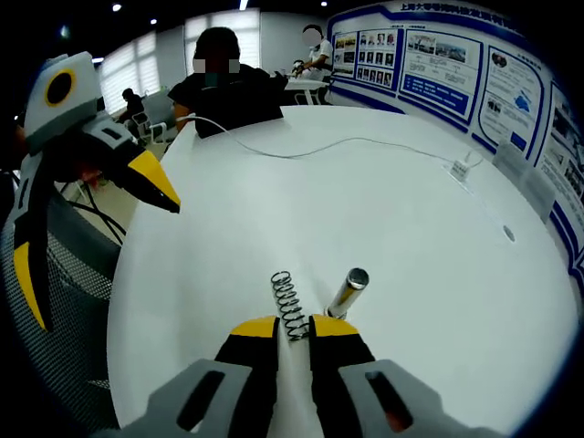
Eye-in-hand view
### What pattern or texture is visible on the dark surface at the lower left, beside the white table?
A fine mesh pattern

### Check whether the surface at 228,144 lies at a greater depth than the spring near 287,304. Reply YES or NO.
YES

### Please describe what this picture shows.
A gripper with yellow-tipped fingers reaches toward a coil spring and a shiny metal cylinder on a white table, with another robotic gripper, people and wall display panels in view.

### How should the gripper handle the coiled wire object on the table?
It should grasp the coil gently so that the wire is not crushed or bent.

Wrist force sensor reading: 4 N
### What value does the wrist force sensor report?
4 N

